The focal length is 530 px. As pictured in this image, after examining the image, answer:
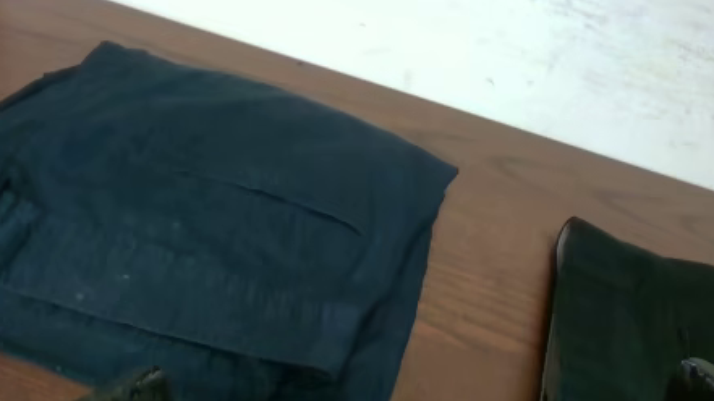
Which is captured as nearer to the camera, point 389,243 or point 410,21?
point 389,243

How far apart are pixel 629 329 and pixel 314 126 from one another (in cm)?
25.1

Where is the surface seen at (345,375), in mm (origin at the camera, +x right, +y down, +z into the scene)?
(-5, 85, 256)

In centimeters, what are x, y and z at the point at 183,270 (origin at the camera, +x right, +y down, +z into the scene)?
(-8.3, 3.4, 26.7)

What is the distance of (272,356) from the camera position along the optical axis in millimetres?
243

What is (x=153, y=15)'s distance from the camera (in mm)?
617

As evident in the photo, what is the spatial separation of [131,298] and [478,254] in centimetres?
23.3

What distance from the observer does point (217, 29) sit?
61.0cm

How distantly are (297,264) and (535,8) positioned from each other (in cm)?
38.4

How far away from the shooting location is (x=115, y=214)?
28.0cm

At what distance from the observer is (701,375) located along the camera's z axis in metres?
0.080

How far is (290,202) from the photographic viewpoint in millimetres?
312

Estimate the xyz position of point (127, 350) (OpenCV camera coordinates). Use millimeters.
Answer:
(-101, 67, 245)

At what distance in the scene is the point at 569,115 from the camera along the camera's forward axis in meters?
0.562

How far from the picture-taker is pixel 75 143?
0.302 m

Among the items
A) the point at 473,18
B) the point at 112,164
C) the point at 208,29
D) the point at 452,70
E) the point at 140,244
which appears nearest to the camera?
the point at 140,244

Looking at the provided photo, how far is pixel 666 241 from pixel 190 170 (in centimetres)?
41.0

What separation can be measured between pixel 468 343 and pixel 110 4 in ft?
1.806

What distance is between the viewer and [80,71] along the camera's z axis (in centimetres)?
37.9

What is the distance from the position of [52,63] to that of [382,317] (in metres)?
0.380

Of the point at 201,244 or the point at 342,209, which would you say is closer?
the point at 201,244

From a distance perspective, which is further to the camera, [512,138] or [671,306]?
[512,138]

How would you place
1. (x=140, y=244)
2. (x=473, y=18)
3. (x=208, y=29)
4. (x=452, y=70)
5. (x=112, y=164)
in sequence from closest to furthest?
1. (x=140, y=244)
2. (x=112, y=164)
3. (x=473, y=18)
4. (x=452, y=70)
5. (x=208, y=29)
